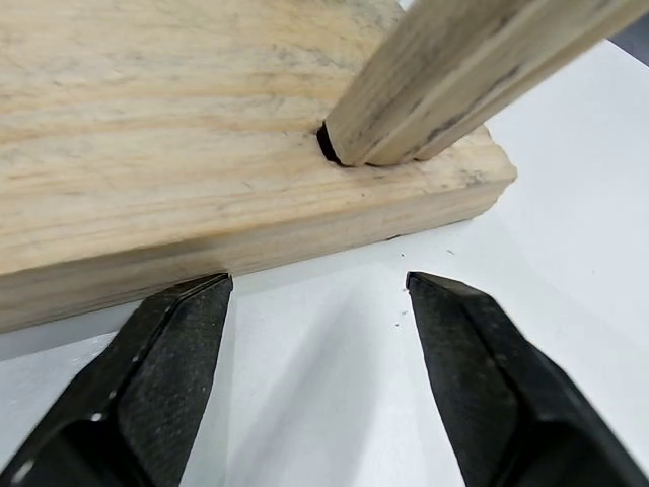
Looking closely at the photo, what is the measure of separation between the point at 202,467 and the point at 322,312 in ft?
0.169

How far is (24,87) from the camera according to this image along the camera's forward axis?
7.4 centimetres

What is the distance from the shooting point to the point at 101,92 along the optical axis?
0.262 feet

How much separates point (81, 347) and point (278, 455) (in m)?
0.058

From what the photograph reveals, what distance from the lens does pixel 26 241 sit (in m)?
0.062

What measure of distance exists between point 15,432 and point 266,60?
125 mm

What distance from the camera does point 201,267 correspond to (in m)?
0.087

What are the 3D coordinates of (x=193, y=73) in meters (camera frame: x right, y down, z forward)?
(-0.038, -0.056, 0.092)

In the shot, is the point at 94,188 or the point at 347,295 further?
the point at 347,295

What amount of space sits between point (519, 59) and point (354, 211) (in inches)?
1.99

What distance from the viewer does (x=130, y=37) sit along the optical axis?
0.090 m

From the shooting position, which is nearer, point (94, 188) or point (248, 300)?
point (94, 188)

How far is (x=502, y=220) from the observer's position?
14.5 cm

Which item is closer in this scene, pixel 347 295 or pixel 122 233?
pixel 122 233

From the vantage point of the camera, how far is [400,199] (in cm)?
10.0

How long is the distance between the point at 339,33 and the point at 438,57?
8.2 cm

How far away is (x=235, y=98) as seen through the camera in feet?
0.305

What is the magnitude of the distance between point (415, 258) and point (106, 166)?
4.07 inches

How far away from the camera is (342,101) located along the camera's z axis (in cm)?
8.6

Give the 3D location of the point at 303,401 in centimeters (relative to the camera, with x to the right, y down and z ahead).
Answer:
(-0.5, 4.0, 8.8)

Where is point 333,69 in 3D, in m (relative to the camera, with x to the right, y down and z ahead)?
(0.004, -0.071, 0.114)
